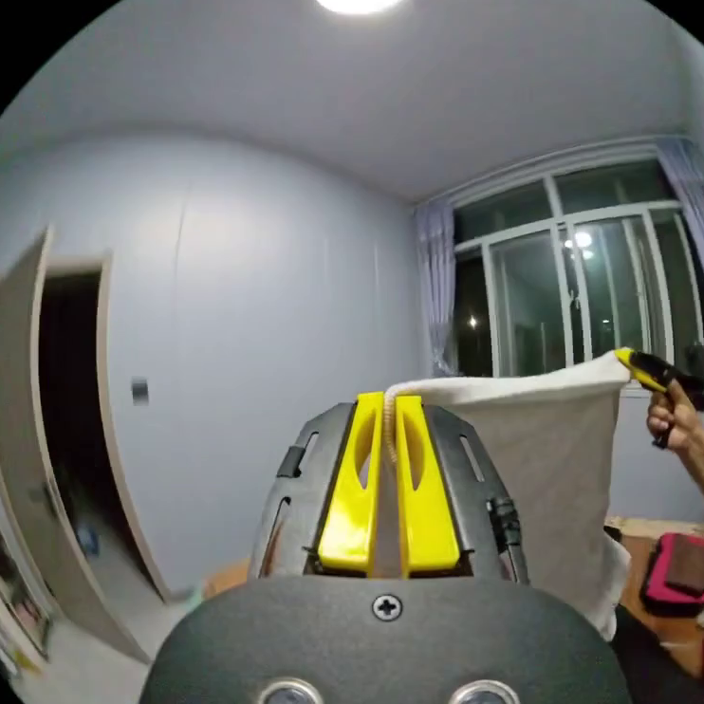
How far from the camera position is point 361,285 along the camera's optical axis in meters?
2.892

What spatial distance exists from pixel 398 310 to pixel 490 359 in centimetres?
122.4

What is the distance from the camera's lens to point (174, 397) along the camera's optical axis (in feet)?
5.793

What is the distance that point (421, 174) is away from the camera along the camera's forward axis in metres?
2.902

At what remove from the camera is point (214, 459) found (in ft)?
6.093

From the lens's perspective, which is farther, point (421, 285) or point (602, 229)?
point (421, 285)

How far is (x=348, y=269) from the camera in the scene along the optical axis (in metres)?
2.818

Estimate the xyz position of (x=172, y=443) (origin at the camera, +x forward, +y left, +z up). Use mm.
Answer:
(1696, 1373, -613)

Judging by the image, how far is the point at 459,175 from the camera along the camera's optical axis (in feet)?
9.174

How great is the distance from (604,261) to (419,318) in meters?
2.285

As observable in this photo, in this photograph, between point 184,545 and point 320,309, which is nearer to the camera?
point 184,545

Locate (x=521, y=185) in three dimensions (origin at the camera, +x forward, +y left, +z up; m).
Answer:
(2.520, -1.917, 2.123)

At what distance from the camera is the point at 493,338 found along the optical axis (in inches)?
112.09

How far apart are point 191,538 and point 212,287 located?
198.9cm

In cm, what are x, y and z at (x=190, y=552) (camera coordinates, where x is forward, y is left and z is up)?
(154.7, 138.6, -150.9)

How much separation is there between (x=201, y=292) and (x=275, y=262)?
70.5cm

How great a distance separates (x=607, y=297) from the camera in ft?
6.176

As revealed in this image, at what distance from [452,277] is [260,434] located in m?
2.793

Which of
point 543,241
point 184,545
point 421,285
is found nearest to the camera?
point 184,545

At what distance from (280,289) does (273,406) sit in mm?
1022

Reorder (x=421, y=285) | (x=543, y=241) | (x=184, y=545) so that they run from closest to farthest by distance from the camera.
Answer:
(x=184, y=545), (x=543, y=241), (x=421, y=285)

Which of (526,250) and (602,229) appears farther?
(526,250)

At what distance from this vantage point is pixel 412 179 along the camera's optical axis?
3.026 metres
